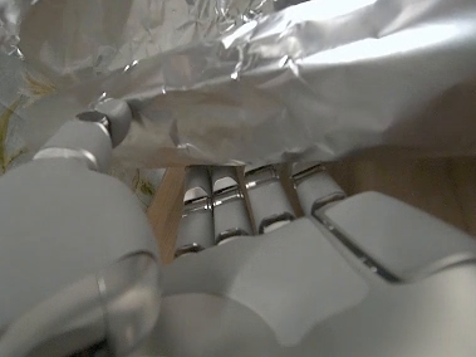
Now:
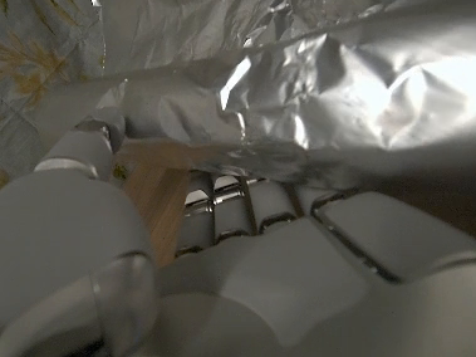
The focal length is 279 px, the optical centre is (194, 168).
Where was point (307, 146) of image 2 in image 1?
moved
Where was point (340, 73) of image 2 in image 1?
[398, 10]
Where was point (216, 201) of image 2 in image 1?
on the gripper
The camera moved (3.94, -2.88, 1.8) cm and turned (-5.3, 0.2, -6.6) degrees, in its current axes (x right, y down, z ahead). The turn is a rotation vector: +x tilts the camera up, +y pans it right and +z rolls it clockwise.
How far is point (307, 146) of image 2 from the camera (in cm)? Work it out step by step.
In image 1: it moved, so can't triangulate
Depth ≈ 9.0 cm
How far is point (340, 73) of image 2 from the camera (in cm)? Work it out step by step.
In image 1: (398, 10)
Lens distortion: small, but non-square pixels can throw off triangulation
Depth ≈ 8.2 cm
